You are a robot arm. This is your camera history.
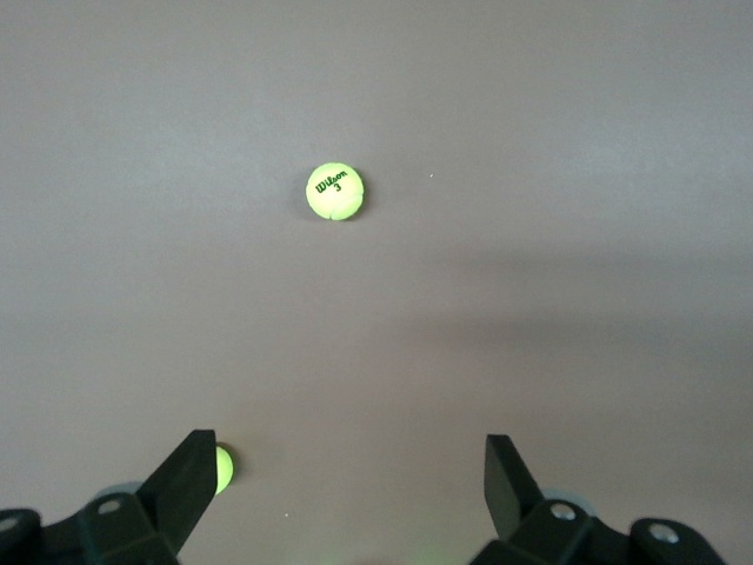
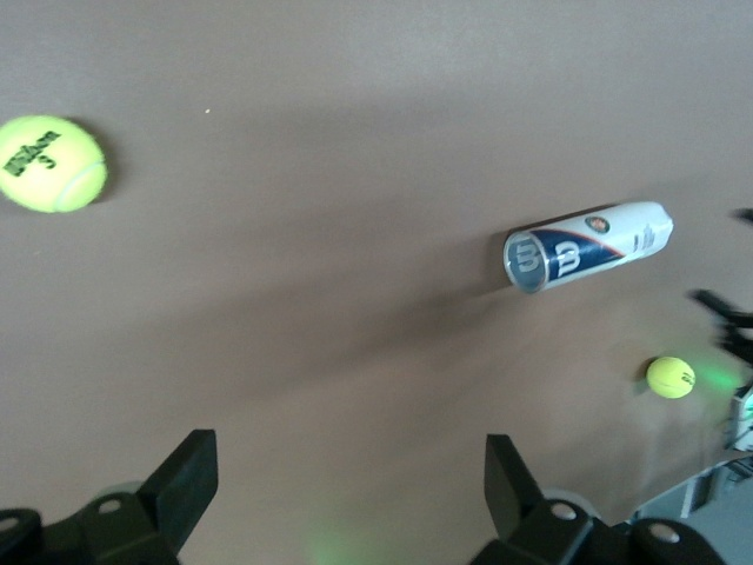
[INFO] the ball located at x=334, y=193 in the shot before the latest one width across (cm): 7.0
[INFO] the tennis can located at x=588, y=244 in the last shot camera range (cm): 52.7
